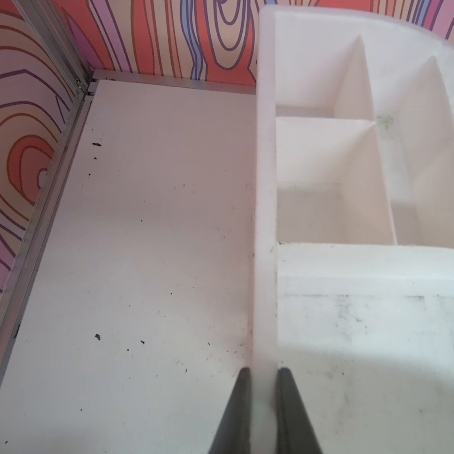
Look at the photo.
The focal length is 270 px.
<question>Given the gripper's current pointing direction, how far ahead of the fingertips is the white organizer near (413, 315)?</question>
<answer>5.6 cm</answer>
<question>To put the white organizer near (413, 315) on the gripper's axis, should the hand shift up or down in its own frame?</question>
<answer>down</answer>
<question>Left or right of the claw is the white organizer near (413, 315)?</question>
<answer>right</answer>
